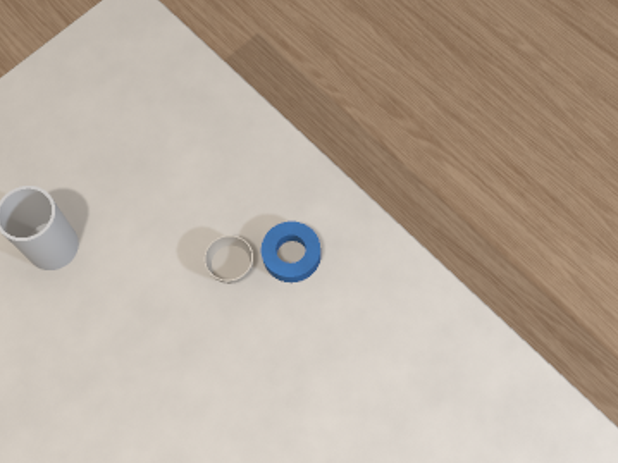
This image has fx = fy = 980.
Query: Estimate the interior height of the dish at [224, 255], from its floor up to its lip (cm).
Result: 2 centimeters
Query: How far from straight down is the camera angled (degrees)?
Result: 22 degrees
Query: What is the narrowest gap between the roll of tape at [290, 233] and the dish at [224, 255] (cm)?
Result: 1 centimeter
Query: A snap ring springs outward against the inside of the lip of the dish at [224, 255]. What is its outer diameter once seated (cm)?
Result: 5 centimeters
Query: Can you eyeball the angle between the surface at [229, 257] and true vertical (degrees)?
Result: 89 degrees
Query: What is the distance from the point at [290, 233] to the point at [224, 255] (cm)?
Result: 8 centimeters
